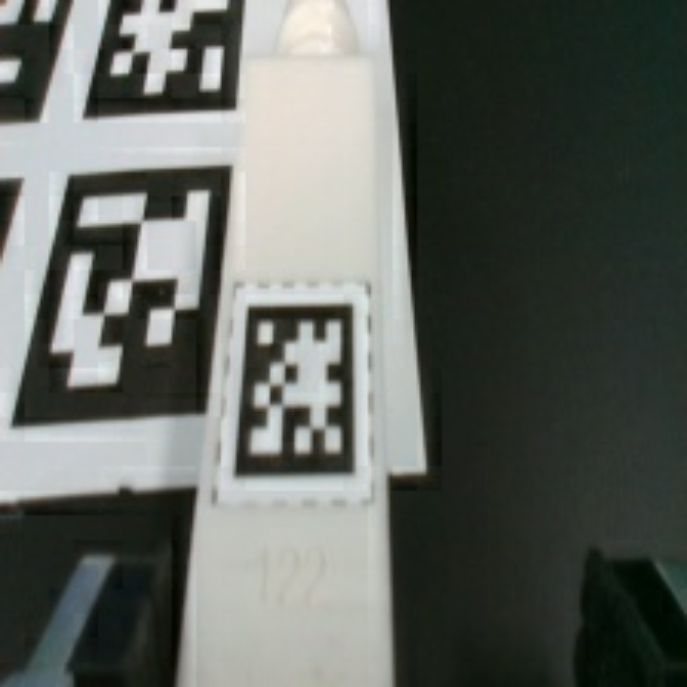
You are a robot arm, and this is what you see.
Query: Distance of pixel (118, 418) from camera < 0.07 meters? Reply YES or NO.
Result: NO.
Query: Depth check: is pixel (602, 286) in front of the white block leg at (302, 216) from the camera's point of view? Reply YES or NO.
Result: NO.
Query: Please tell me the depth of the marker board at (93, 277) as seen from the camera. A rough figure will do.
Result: 0.13 meters.
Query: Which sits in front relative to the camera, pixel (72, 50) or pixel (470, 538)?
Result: Pixel (470, 538).
